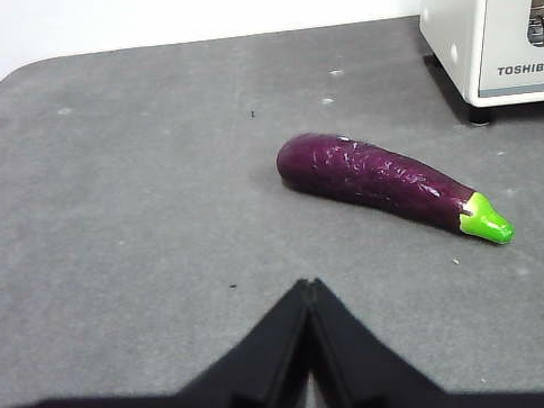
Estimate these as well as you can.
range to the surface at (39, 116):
58 centimetres
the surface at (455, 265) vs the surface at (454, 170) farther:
The surface at (454, 170)
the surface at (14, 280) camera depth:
35 centimetres
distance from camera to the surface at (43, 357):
29 centimetres
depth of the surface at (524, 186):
35 centimetres
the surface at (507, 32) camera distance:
36 centimetres
